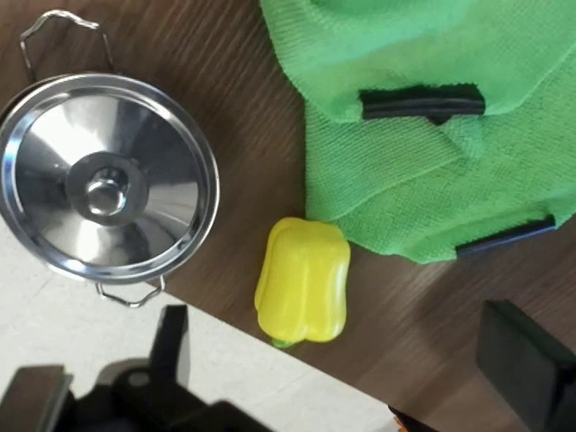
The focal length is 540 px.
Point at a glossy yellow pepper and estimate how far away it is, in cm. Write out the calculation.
Position in the image: (302, 281)
Edges: (297, 342), (307, 220)
Span in pixels = √((307 - 297)² + (342 - 220)²) = 122 px
Actual span ≈ 6.0 cm
Distance = focal length × actual span / span in pixels = 540 × 6.0 / 122 = 26.6 cm
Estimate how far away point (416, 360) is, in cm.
32.4
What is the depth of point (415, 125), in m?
0.238
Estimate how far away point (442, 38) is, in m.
0.201
